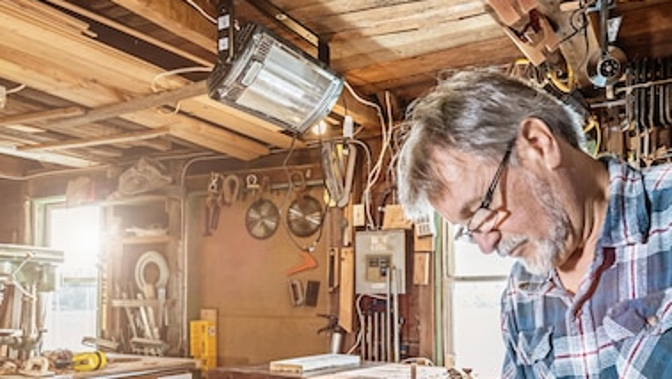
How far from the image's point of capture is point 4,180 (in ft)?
23.4

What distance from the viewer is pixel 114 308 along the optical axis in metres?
6.14

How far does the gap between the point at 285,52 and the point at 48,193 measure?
471 centimetres

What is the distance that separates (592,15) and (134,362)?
437 cm

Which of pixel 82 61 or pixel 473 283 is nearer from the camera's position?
pixel 82 61

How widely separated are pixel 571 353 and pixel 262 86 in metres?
2.25

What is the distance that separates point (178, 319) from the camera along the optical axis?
5641mm

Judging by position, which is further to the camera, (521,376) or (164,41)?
(164,41)

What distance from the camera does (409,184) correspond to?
5.12 ft

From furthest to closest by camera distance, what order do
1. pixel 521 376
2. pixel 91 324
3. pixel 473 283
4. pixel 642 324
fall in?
pixel 91 324 → pixel 473 283 → pixel 521 376 → pixel 642 324

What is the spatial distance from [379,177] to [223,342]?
6.92 ft

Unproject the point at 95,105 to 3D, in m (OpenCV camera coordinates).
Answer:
(-1.70, -0.56, 4.62)

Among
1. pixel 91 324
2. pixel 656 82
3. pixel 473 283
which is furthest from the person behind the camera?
pixel 91 324

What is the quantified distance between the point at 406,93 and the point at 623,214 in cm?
352

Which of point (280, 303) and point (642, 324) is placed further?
point (280, 303)

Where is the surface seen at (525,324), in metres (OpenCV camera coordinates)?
(0.51, 0.36, 1.56)

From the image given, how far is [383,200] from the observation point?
484cm

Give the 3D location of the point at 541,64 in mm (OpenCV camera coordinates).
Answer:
(1085, -633, 3236)

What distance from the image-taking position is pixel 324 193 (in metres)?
5.15

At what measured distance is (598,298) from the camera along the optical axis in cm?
134

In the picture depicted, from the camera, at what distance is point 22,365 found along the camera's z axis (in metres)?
4.58

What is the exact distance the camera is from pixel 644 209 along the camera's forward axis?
129 centimetres

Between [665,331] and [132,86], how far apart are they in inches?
148
